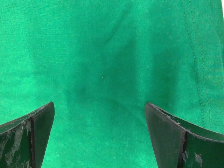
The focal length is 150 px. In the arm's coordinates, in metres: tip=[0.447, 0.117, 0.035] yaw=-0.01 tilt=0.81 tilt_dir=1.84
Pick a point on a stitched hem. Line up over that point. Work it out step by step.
Stitched hem: at (203, 70)
Going straight down, the gripper lands at: (103, 102)
Offset right in the picture ≈ 0.094 m
Offset up in the picture ≈ 0.036 m
Picture right, in the arm's axes = (cos(yaw), sin(yaw)) = (cos(-0.01), sin(-0.01)) = (1.000, -0.010)
Picture up, in the arm's axes = (-sin(yaw), cos(yaw)) = (0.010, 1.000)
Move = offset right * picture right + offset up * picture up = 0.094 * (1.000, -0.010) + 0.036 * (0.010, 1.000) = (0.094, 0.035) m
Target = tip + move = (0.447, 0.117) + (0.094, 0.035) = (0.541, 0.152) m
Length of the move = sqrt(0.094^2 + 0.035^2) = 0.100 m
Lined up already (within 0.02 m)? 0.100 >= 0.02, so no
